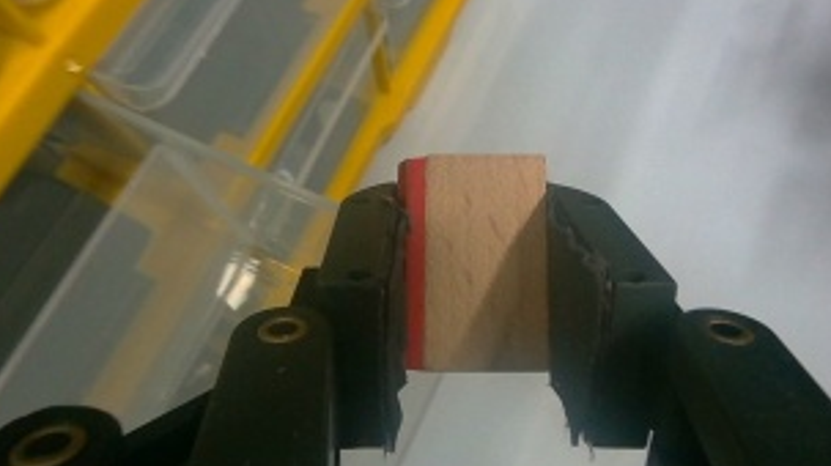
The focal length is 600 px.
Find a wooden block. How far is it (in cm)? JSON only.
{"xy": [473, 195], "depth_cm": 8.9}
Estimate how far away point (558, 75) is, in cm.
36.1
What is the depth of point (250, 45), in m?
0.19
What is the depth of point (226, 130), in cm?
20.0
